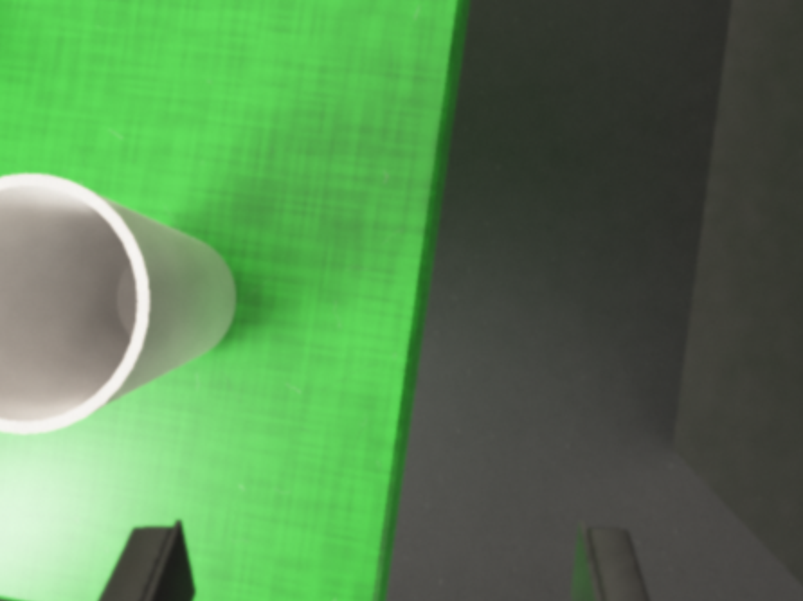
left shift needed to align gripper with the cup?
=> yes
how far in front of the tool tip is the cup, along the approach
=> 14.5 centimetres
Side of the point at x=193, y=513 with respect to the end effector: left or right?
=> left
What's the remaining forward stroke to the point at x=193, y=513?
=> 13.5 centimetres
